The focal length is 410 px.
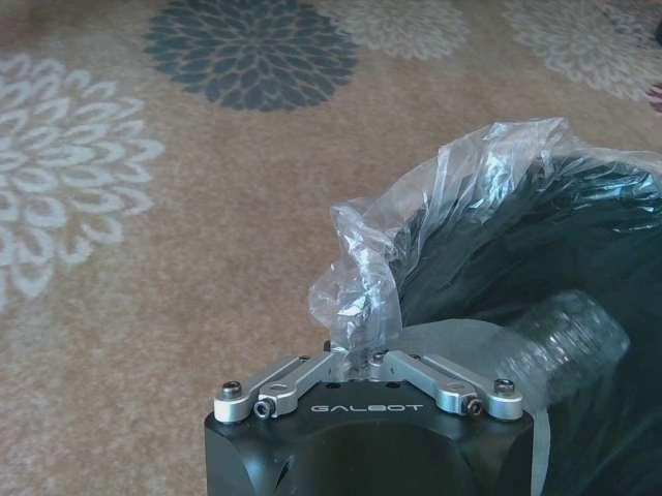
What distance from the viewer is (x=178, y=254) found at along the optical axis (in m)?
0.492

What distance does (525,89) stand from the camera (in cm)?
80.8

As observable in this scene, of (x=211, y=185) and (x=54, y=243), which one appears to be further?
(x=211, y=185)

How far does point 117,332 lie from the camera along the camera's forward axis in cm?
43.2

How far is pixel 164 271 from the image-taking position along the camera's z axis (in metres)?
0.477

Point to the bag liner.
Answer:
(357,300)

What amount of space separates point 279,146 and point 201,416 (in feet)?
1.276

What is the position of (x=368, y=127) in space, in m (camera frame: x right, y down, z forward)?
(0.059, -0.207, 0.669)

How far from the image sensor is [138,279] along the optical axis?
0.466 m

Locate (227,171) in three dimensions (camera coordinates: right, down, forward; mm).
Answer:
(-148, -116, 571)

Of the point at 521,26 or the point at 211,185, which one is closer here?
the point at 211,185

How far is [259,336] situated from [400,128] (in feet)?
1.390

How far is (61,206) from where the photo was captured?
0.498 m

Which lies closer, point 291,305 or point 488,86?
point 291,305

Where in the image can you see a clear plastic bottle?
(564,346)

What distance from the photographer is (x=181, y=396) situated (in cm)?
41.0

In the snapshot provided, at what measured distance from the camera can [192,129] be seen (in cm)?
60.1

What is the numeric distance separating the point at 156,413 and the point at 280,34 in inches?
26.86

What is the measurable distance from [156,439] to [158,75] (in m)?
0.543
